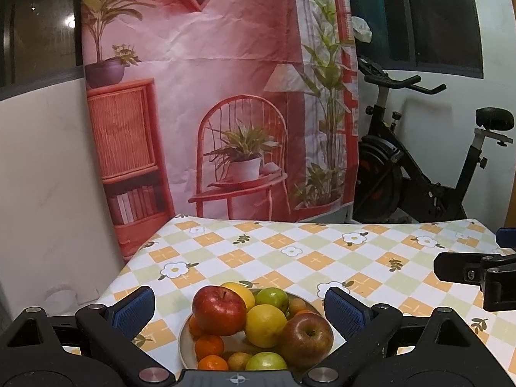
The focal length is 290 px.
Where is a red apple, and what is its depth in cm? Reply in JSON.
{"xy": [219, 310], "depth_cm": 32.5}
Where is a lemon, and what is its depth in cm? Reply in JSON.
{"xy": [265, 326], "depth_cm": 32.7}
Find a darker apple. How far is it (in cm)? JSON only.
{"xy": [305, 339], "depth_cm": 28.7}
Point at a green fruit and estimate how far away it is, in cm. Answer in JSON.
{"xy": [266, 361], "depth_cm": 28.2}
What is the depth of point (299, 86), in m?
1.109
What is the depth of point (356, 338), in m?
0.076
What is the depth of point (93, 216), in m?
1.108
